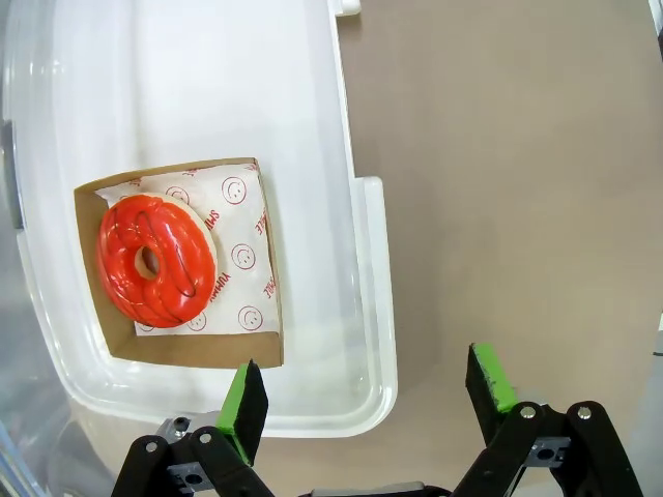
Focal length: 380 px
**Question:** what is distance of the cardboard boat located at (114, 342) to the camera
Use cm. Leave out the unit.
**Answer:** 24.1

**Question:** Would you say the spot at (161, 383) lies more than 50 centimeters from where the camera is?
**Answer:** no

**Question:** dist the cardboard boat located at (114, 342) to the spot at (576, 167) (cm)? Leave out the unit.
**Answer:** 36.9

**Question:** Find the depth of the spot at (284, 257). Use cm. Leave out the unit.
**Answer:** 23.8

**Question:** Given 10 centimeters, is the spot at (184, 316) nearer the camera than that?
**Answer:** no

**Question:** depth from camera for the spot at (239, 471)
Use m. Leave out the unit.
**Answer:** 0.081

